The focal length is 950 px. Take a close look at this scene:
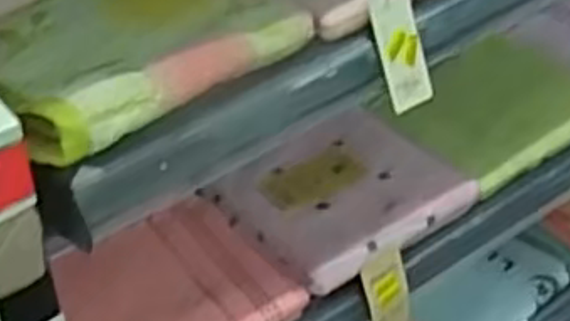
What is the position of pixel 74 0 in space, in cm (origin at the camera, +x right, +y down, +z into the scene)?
(-14.2, -10.9, 63.2)

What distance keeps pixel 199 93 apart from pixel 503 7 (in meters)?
0.282

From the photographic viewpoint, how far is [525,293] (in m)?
1.122

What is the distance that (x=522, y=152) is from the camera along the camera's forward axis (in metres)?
0.916

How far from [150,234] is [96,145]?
1.028 ft

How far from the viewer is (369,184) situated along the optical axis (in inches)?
33.85

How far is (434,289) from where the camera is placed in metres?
1.044

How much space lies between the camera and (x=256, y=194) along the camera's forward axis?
2.831 ft

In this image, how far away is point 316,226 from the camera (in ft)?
2.665

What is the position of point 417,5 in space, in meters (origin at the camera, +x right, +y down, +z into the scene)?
(0.090, -0.107, 0.679)

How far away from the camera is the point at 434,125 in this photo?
913mm

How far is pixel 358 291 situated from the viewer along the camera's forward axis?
799 mm

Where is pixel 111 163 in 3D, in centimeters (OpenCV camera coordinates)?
(-9.9, 0.2, 54.0)

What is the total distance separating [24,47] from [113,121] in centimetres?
11.4

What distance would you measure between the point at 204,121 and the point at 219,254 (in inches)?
9.30

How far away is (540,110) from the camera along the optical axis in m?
0.935
